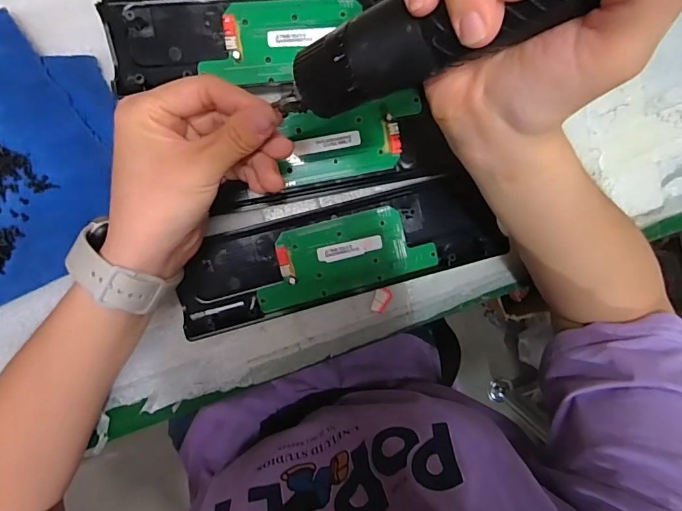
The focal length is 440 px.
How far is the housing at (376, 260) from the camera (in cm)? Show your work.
Edges: (178, 298), (490, 210)
Actual size ~ 24.7 cm
Apparent size = sqrt((490 - 178)**2 + (298 - 210)**2) = 324 px
Depth = focal length * actual size / apparent size = 440 * 24.7 / 324 = 33.5 cm
